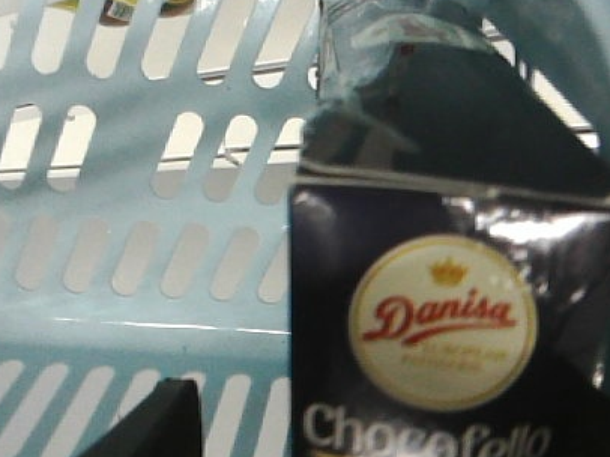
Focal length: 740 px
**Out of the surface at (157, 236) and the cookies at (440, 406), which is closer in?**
The cookies at (440, 406)

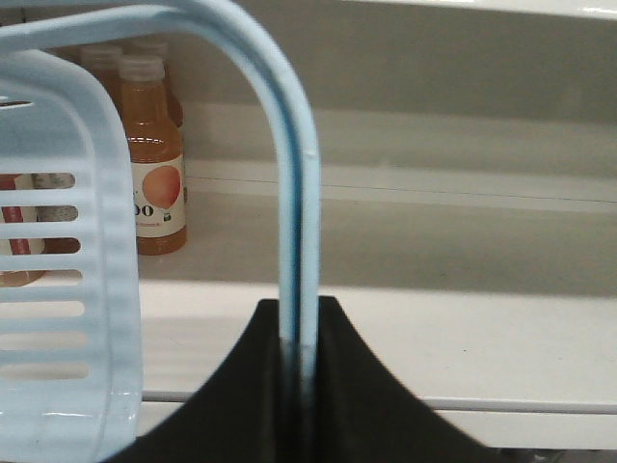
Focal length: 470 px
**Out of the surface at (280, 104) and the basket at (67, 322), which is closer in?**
The surface at (280, 104)

